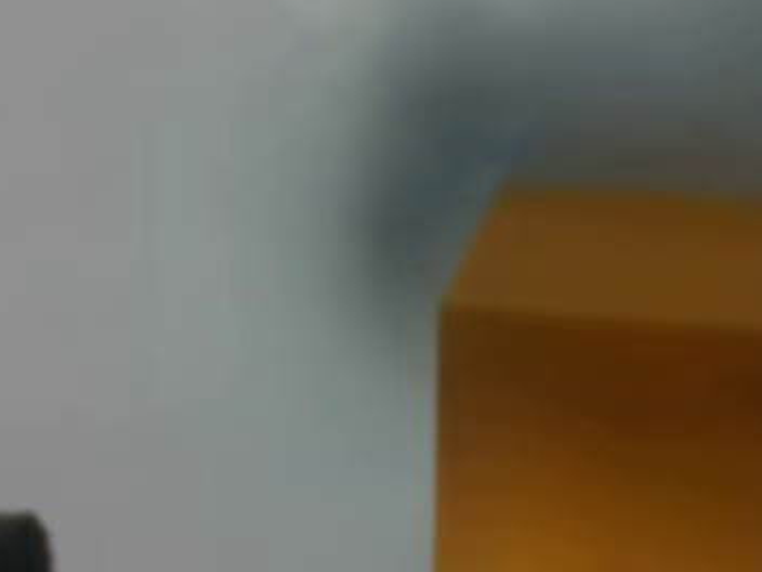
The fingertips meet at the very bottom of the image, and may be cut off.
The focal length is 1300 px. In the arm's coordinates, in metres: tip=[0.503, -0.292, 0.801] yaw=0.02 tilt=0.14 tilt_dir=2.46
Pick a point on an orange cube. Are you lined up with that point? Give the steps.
Orange cube: at (633, 423)
Where the gripper would land: (604, 466)
Gap right in the image: about 0.003 m
Gap up in the image: about 0.005 m
Image right, in the arm's axes = (cos(yaw), sin(yaw)) = (cos(0.02), sin(0.02)) = (1.000, 0.020)
Image up, in the arm's axes = (-sin(yaw), cos(yaw)) = (-0.020, 1.000)
Move = gap right * image right + gap up * image up = 0.003 * (1.000, 0.020) + 0.005 * (-0.020, 1.000) = (0.003, 0.005) m
Goal = tip + move = (0.503, -0.292) + (0.003, 0.005) = (0.506, -0.287) m
Length of the move = sqrt(0.003^2 + 0.005^2) = 0.006 m
Lined up (within 0.02 m)? 0.006 < 0.02, so yes
